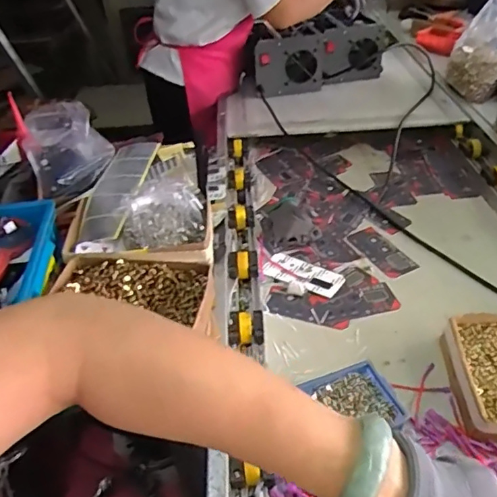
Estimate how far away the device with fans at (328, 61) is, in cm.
140.3
